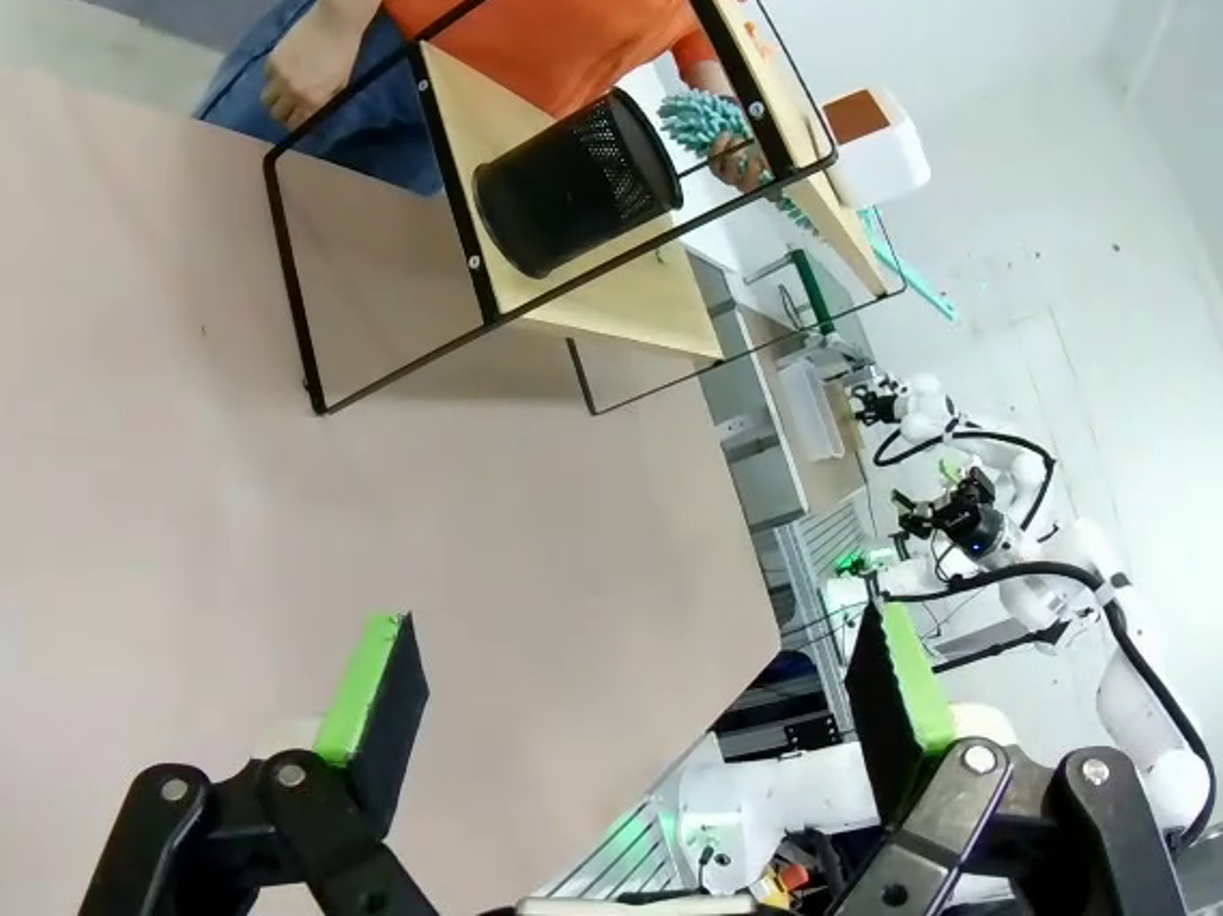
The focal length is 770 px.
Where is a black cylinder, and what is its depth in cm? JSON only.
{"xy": [594, 175], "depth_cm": 40.3}
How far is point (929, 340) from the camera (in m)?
2.84
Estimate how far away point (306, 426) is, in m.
0.54
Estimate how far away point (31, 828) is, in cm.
26.4
